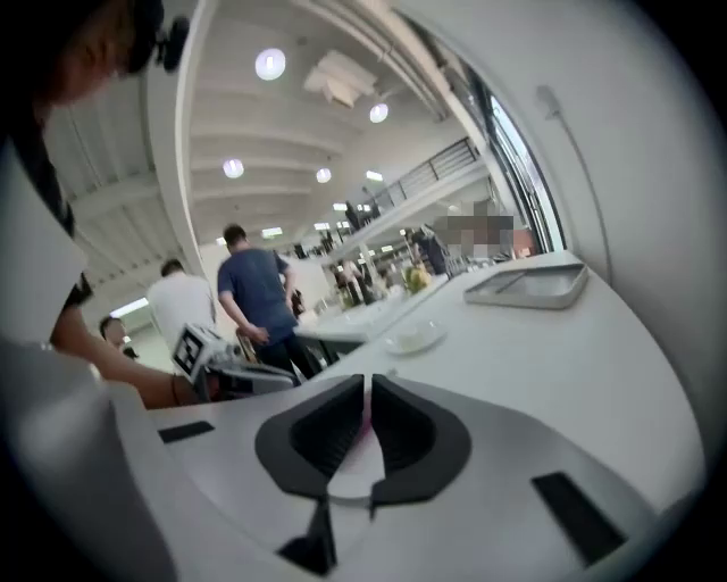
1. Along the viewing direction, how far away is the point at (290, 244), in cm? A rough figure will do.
613
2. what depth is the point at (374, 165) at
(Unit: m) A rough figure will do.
4.90
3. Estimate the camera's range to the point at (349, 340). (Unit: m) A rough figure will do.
0.59
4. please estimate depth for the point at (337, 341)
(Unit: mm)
662
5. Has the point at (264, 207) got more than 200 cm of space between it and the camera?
yep
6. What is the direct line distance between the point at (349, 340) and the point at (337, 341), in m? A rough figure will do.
0.09
